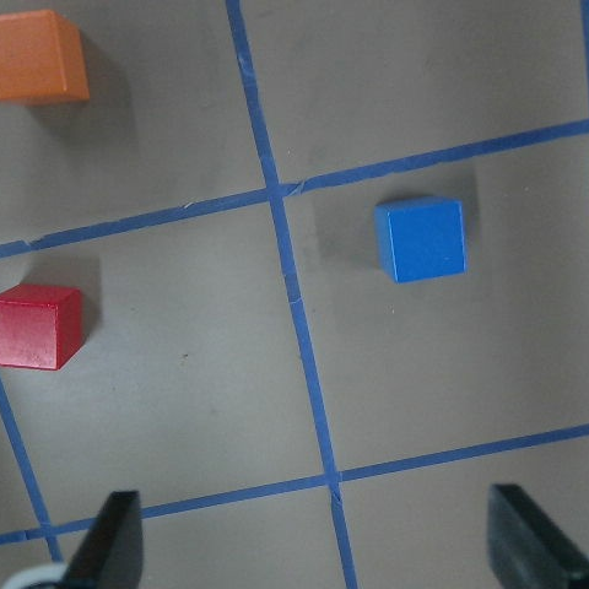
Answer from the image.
Fingers open to 12 cm. Is the blue block located at x=420, y=232 too wide for them? Answer: no
Which way, right or left, should the blue block located at x=420, y=232 be shifted to be centred horizontally in the image? Answer: left
With respect to the red block located at x=33, y=318, is the blue block located at x=420, y=232 on the right or the left as seen in the photo? Answer: right
